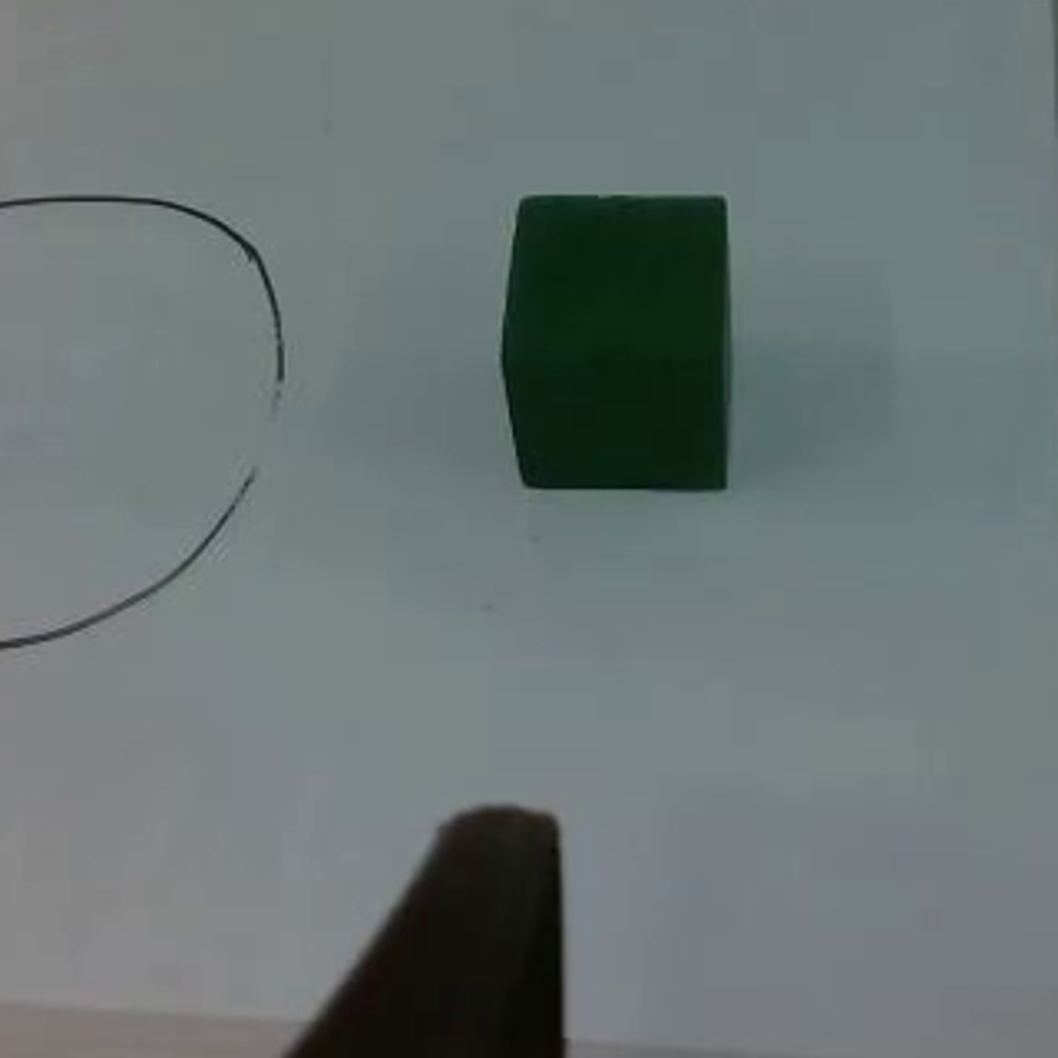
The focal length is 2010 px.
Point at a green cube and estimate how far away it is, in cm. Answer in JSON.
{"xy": [619, 299], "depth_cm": 43.7}
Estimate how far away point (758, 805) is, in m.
0.415
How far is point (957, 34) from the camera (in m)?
0.562
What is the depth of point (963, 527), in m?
0.456
